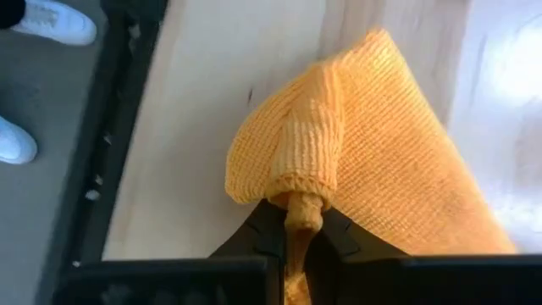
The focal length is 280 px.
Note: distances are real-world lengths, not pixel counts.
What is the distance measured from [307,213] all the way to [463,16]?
13.2 centimetres

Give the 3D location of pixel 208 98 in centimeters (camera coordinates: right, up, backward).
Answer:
(-2.5, 2.2, -11.4)

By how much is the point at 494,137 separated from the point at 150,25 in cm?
16.9

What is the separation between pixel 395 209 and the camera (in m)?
0.117

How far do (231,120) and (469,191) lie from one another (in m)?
0.112

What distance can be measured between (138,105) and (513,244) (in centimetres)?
18.6

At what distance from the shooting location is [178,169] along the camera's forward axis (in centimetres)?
11.2

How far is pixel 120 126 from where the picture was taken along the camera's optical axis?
0.355 ft

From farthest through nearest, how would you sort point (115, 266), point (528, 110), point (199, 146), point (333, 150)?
point (528, 110)
point (199, 146)
point (333, 150)
point (115, 266)

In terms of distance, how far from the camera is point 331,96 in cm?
10.2

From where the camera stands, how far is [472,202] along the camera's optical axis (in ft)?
0.410

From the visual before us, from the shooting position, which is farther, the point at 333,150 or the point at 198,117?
the point at 198,117

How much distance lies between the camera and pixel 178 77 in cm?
11.2

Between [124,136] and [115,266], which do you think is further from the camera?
[124,136]

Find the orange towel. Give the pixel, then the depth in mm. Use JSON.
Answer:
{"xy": [372, 161], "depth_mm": 116}

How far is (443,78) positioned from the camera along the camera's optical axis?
0.435 feet

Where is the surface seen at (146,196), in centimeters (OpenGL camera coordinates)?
(-4.9, -1.7, -11.0)

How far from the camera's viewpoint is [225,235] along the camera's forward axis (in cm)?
11.4
